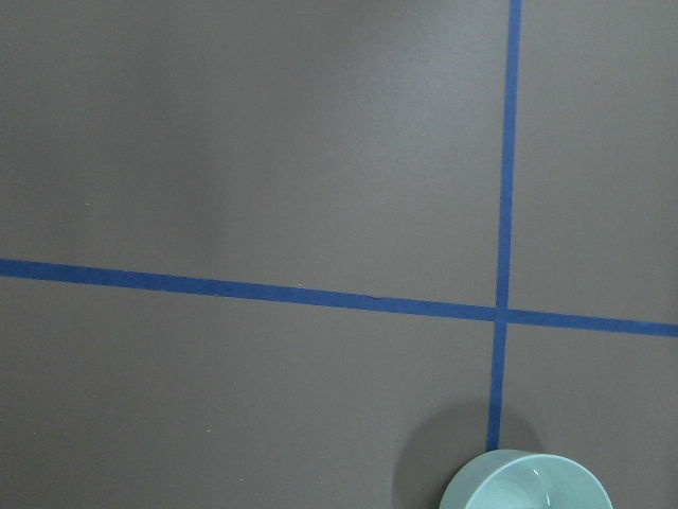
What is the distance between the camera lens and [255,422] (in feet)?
1.021

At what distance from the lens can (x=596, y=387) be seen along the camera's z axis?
370 mm

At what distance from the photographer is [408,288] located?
1.112 ft

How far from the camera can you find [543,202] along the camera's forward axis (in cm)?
36.6

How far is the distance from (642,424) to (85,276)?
0.412m

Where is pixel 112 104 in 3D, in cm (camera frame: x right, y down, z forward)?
(-13.8, -9.3, 29.9)

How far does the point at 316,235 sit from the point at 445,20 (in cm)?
18.3

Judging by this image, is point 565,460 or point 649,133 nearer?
point 565,460

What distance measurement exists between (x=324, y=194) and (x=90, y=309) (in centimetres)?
16.0

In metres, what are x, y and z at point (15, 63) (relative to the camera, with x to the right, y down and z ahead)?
(-0.190, -0.114, 0.288)

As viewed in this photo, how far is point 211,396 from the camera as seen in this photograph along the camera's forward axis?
12.03 inches

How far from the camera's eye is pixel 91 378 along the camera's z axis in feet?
0.952

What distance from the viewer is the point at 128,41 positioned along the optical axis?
30.3 cm

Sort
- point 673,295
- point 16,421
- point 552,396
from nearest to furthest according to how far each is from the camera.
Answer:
point 16,421, point 552,396, point 673,295

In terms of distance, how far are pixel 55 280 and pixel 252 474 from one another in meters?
0.168

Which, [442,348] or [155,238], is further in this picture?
[442,348]

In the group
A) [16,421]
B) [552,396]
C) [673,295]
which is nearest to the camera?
[16,421]

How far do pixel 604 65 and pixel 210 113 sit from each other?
0.998ft

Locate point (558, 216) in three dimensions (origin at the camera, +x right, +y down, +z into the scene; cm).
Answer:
(16.5, -3.0, 36.9)

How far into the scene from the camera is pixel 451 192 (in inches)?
13.75

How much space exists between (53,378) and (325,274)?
17.3cm

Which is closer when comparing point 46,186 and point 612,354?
point 46,186

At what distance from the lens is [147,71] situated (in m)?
0.305
